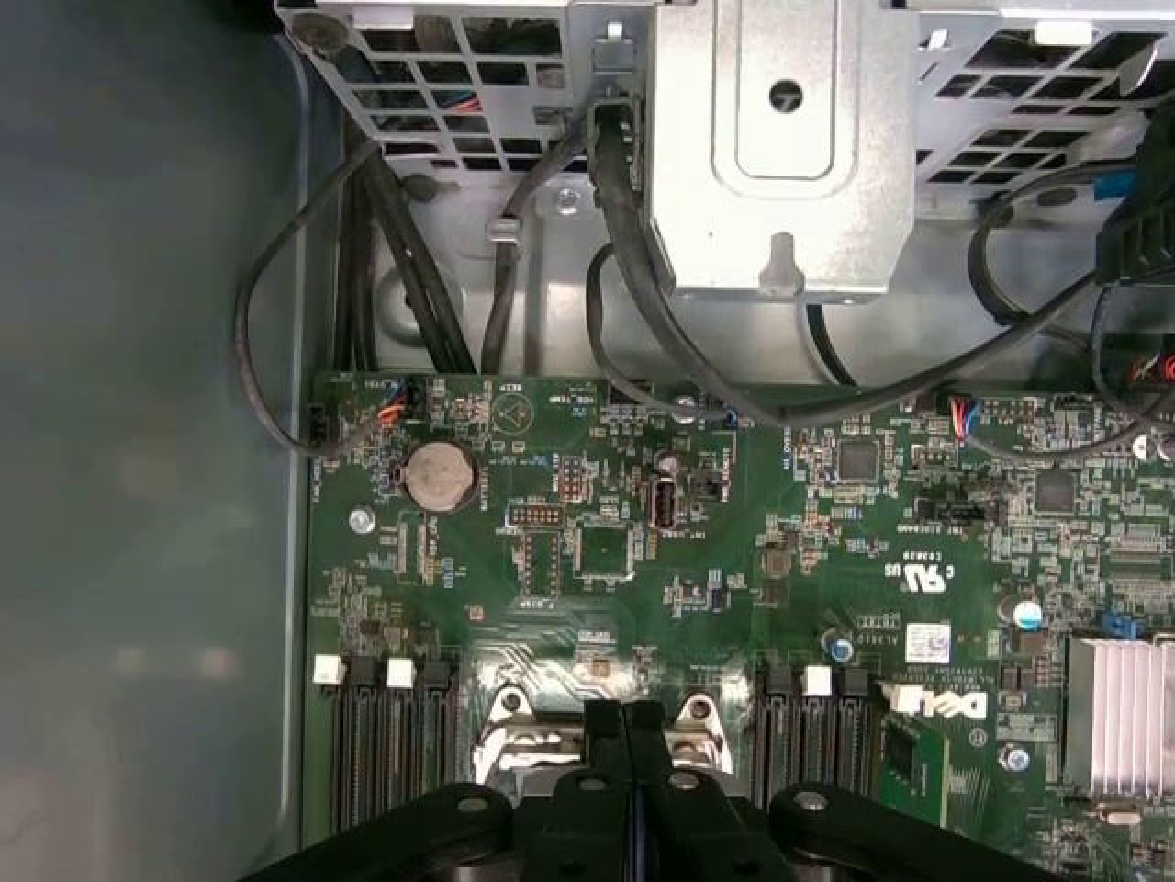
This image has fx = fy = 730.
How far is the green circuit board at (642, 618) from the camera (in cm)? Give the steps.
True size ≈ 22.5 cm
Edge pixels: (307, 603), (1066, 639)
Apparent size = √((1066 - 307)² + (639 - 603)²) = 760 px
Distance from the camera = focal length × true size / apparent size = 730 × 22.5 / 760 = 21.6 cm
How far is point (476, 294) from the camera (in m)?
0.233
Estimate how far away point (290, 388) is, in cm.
20.7
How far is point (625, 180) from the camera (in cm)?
14.6
